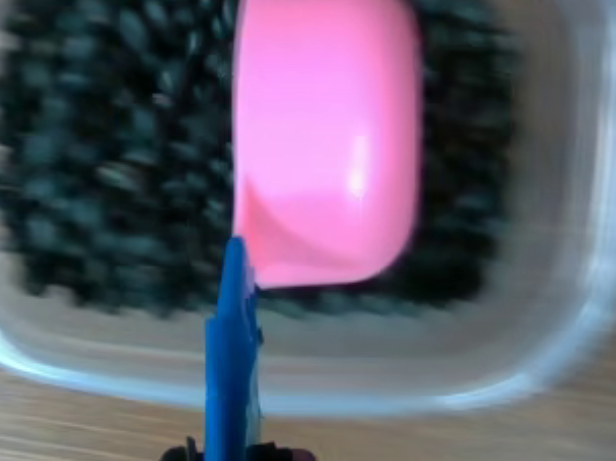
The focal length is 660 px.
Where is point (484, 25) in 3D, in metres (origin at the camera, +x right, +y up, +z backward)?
(0.045, 0.053, -0.176)

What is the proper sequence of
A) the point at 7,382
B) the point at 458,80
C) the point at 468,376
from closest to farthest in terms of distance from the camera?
the point at 468,376 → the point at 458,80 → the point at 7,382

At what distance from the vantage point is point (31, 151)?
15.5cm

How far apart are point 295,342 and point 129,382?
4.5 cm

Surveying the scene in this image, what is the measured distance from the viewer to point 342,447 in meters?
0.222

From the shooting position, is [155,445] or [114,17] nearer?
[114,17]

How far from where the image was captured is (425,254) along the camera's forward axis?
7.25 inches

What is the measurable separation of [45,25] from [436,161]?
4.16 inches

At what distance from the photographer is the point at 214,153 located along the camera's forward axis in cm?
16.3

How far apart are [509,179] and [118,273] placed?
107 millimetres

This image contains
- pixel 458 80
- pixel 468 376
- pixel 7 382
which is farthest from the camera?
pixel 7 382

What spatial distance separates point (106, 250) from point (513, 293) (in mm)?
104

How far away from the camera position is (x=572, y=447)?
224mm

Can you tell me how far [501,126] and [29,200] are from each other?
0.123 meters

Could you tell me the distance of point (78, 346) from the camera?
16.4cm

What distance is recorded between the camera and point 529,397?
22.2 cm

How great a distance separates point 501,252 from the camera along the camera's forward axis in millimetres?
182

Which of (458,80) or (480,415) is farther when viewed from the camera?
(480,415)

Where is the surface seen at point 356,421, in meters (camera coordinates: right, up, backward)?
(0.016, -0.064, -0.221)

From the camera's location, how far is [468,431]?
223 mm

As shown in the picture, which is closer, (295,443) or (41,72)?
(41,72)

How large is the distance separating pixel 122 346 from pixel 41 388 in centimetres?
6.8

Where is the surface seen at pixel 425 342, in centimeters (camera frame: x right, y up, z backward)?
(3.0, -2.9, -17.5)
